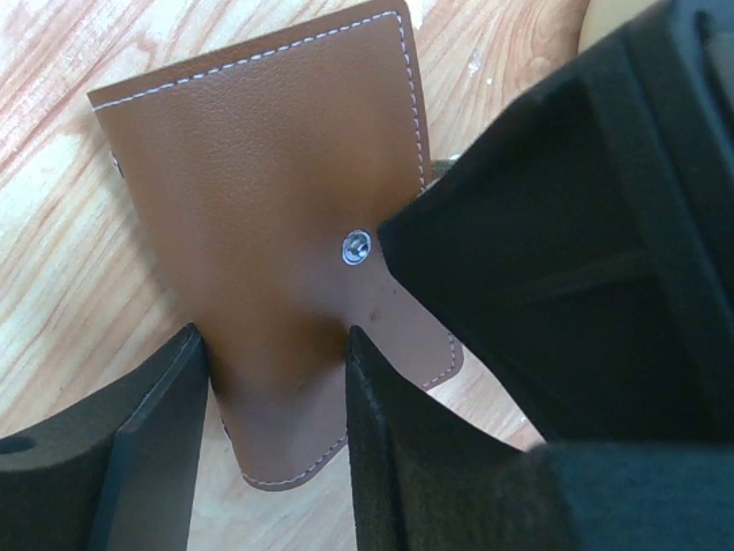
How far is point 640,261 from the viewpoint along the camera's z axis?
78 millimetres

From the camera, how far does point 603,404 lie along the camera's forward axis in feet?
0.298

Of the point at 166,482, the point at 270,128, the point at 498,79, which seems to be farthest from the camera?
the point at 498,79

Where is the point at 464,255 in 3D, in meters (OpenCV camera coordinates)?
(0.018, -0.004, 0.111)

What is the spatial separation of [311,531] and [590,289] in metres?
0.140

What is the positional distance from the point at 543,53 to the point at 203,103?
0.123 m

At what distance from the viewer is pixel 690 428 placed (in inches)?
3.12

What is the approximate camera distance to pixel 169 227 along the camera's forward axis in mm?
118

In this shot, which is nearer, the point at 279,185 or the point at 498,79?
the point at 279,185

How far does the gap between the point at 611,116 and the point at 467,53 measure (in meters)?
0.120

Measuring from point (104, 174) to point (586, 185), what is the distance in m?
0.103

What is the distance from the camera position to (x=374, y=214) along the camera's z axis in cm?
13.9

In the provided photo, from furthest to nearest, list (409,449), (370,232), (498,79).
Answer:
(498,79) → (370,232) → (409,449)

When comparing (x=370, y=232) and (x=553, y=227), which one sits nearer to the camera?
(x=553, y=227)

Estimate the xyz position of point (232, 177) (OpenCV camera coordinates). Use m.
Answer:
(-0.028, -0.020, 0.116)

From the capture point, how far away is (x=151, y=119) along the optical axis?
0.107 meters

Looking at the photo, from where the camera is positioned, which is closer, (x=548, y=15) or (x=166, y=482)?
(x=166, y=482)

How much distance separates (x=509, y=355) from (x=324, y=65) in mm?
68

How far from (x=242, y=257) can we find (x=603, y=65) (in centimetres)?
8.1

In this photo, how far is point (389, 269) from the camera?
13.9 cm

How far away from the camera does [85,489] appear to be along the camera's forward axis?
0.059 metres

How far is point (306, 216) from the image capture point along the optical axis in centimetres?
12.9

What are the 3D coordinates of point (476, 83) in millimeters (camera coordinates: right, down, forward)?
(32, -58, 178)
